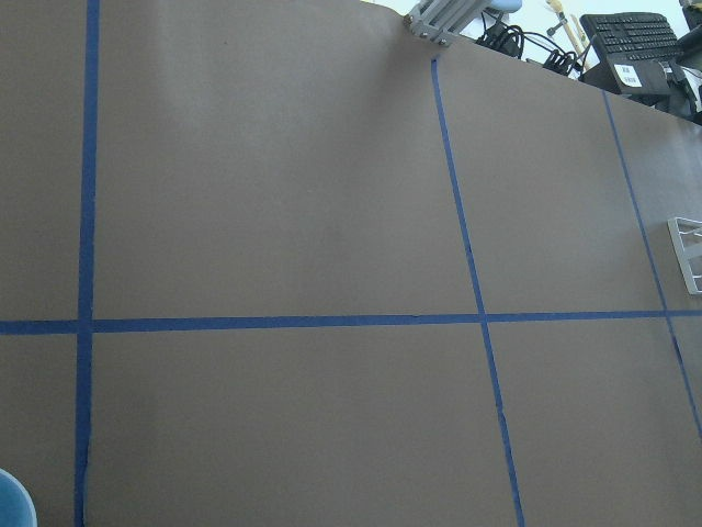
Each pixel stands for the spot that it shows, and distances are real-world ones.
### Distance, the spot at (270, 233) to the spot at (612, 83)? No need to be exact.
About 88cm.

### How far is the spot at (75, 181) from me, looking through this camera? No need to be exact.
The spot at (75, 181) sits about 40cm away.

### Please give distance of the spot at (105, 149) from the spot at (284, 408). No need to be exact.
It comes to 26cm.

